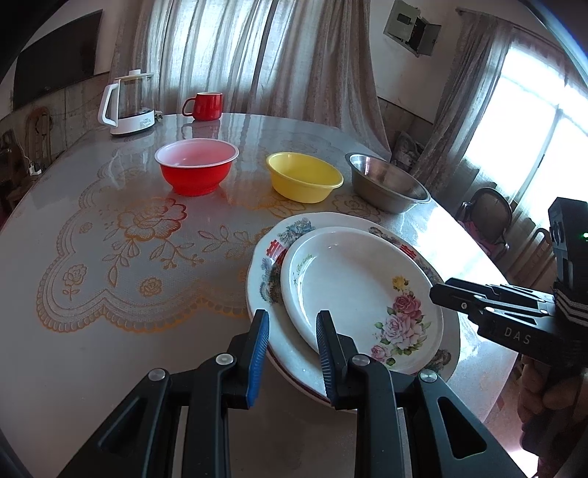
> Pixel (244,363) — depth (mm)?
approx. 74 mm
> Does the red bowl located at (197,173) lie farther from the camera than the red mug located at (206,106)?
nope
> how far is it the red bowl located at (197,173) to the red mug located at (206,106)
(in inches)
approx. 17.8 in
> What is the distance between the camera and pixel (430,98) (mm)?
approx. 1734 mm
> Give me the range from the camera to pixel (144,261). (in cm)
approx. 18.2 cm
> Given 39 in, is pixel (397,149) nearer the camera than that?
nope
